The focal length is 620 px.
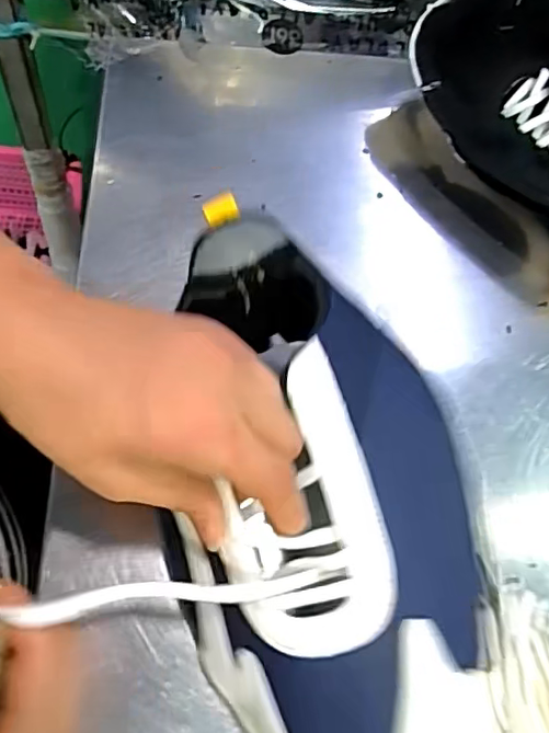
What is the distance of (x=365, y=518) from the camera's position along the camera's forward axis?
26.6 cm

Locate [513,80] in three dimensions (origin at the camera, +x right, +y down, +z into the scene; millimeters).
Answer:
(175, -211, 441)

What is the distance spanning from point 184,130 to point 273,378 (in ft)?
0.84

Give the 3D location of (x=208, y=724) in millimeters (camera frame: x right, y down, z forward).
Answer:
(-33, 167, 323)

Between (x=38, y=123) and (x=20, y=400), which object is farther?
(x=38, y=123)

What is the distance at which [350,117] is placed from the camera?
1.487 feet

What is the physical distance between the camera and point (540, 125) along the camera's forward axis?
1.445 feet

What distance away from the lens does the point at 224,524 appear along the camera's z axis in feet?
0.88

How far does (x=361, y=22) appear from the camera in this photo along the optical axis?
1.584 feet

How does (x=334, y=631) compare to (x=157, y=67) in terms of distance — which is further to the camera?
(x=157, y=67)

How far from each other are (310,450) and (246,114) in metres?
0.28

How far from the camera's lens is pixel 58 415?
217mm

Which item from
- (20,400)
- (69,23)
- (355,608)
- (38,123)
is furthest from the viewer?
(38,123)

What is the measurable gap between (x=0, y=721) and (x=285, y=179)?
1.100ft

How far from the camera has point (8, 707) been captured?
230mm

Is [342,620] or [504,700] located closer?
[342,620]

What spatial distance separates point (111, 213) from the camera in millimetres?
409

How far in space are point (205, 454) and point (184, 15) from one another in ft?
1.32

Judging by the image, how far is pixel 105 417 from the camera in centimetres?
21.6

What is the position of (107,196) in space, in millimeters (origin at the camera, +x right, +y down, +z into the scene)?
(-115, -117, 407)

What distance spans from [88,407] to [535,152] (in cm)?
37.2

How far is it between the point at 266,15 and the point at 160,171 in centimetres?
17.9

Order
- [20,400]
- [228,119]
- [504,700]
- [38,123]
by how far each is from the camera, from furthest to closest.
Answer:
[38,123] > [228,119] > [504,700] > [20,400]
